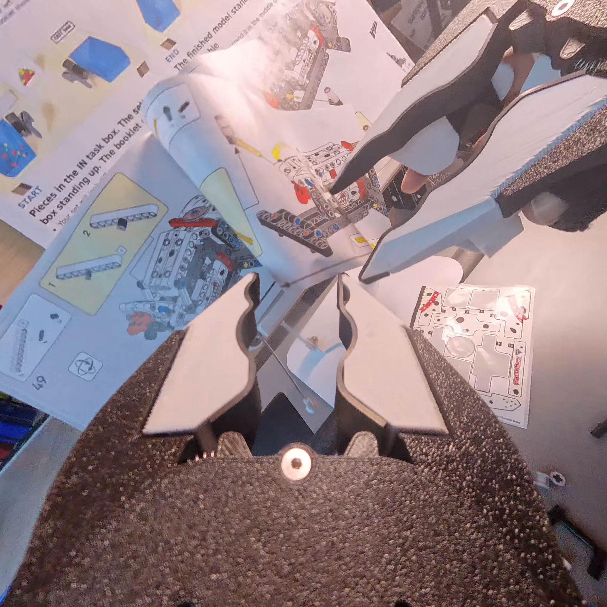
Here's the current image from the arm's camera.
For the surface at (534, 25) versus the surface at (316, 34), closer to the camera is the surface at (534, 25).
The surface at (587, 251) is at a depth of 0.234 m.
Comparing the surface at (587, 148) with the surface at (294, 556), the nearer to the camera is the surface at (294, 556).
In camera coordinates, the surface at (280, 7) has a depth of 0.183 m.
